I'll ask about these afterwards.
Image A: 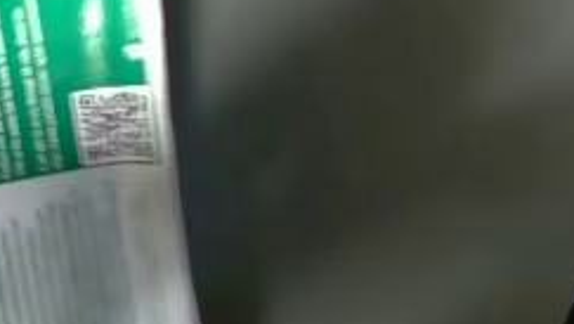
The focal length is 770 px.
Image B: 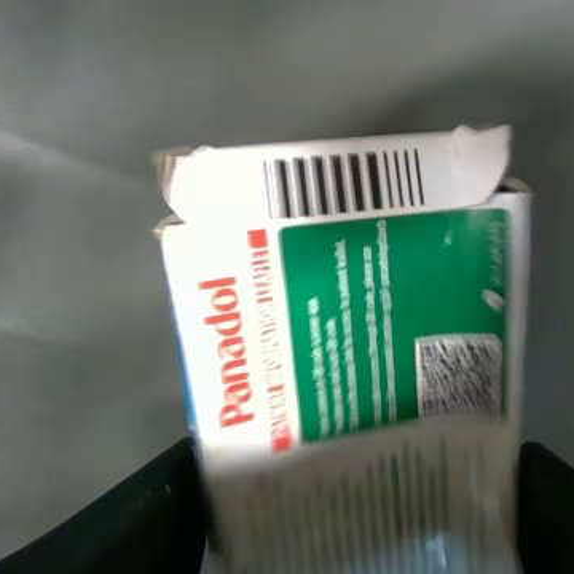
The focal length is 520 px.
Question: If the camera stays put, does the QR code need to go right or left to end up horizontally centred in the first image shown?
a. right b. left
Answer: a.

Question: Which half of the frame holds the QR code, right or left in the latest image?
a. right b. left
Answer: a.

